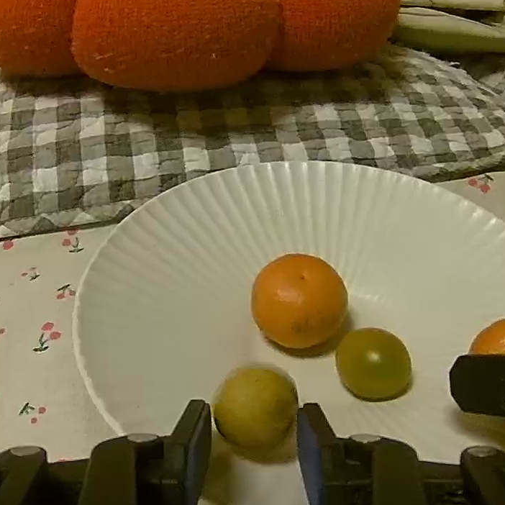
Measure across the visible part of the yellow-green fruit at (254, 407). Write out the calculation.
Physical span ≈ 2.5 cm
Edges: (241, 448), (268, 367)
Apparent span = √((268 - 241)² + (448 - 367)²) = 85 px
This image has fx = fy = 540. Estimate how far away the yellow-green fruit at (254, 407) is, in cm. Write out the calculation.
Distance = focal length × physical span / apparent span = 540 × 2.5 / 85 = 15.9 cm
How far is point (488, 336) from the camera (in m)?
0.169
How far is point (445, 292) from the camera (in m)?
0.252
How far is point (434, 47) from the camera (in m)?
0.507
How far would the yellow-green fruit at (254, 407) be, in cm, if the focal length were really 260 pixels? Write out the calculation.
Distance = focal length × physical span / apparent span = 260 × 2.5 / 85 = 7.6 cm
